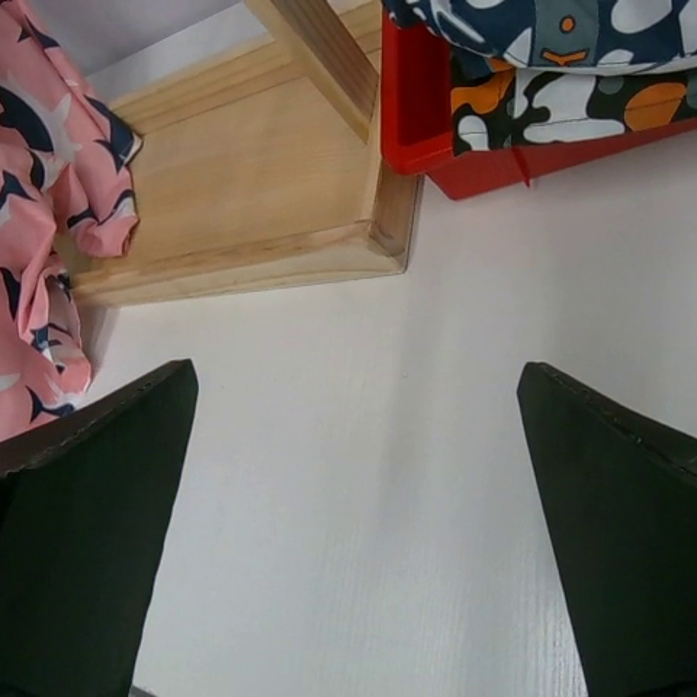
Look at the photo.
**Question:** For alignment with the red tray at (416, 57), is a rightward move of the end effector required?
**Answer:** yes

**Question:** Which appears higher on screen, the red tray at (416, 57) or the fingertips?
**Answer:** the red tray at (416, 57)

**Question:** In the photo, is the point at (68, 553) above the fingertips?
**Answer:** no

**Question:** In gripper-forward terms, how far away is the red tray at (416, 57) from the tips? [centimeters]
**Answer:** 32.2 cm

